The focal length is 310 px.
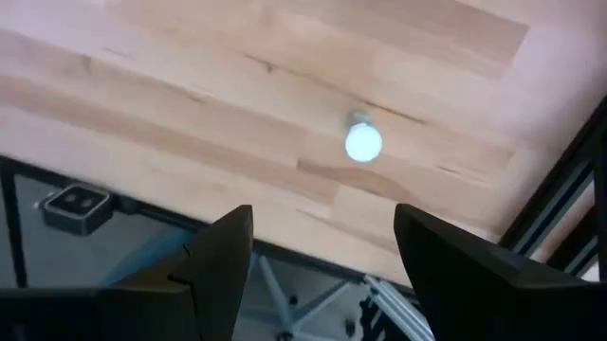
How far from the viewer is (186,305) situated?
5.5cm

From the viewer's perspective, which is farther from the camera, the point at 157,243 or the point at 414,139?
the point at 157,243

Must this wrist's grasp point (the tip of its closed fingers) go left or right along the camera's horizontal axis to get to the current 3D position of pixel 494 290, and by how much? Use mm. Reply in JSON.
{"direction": "right", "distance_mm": 28}

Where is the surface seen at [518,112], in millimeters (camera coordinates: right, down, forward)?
(180, -47, 255)

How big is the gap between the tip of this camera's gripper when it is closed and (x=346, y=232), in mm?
226

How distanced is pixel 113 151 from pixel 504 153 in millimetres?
381

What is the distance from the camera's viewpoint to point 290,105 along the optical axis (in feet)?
0.918

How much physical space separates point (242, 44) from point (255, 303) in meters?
1.321

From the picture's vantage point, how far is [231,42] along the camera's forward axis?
0.264 m

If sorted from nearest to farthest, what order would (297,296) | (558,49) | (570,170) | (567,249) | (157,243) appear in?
(558,49), (570,170), (567,249), (157,243), (297,296)

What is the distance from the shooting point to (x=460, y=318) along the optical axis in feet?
0.237

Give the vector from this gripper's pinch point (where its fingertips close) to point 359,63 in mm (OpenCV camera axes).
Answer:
(38, -106, 148)

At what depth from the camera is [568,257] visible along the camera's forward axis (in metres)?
0.283

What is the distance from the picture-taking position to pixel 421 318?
1.021ft

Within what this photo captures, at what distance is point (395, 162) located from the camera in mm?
288

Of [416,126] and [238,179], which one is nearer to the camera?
[416,126]

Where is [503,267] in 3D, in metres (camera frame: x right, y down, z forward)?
(0.042, 0.021, 0.064)

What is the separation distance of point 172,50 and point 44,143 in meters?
0.192

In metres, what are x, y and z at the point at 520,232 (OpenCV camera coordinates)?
(0.205, 0.060, 0.288)

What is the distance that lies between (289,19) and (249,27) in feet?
0.113

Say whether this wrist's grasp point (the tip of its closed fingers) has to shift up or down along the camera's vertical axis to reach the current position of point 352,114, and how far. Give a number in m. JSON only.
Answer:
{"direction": "up", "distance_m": 0.067}

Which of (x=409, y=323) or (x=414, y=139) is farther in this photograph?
(x=409, y=323)

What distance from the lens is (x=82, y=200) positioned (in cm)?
31.8

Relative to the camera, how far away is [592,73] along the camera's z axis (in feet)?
0.775

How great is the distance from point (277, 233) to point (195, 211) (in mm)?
93

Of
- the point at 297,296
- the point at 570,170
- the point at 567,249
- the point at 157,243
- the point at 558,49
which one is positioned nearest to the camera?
the point at 558,49

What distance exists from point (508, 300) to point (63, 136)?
0.402 metres
